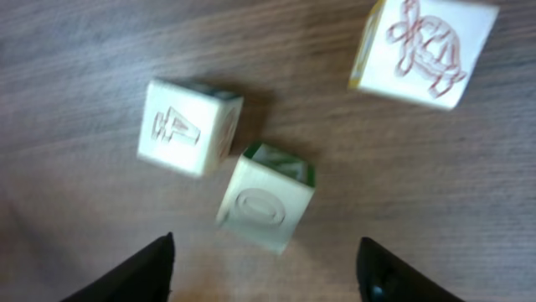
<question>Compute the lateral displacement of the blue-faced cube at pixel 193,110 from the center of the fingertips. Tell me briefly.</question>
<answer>About 2.6 cm left.</answer>
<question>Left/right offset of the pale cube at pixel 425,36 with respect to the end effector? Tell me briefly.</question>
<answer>Estimate: 4.7 cm right.</answer>
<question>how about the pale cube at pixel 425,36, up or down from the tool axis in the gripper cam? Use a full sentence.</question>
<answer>Go up to aim at the pale cube at pixel 425,36.</answer>
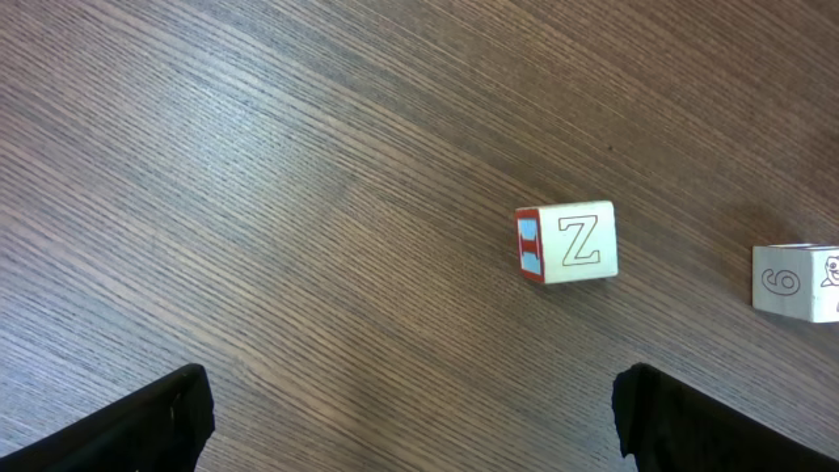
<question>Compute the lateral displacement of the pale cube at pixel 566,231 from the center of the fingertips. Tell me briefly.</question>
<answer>About 5.6 cm right.</answer>
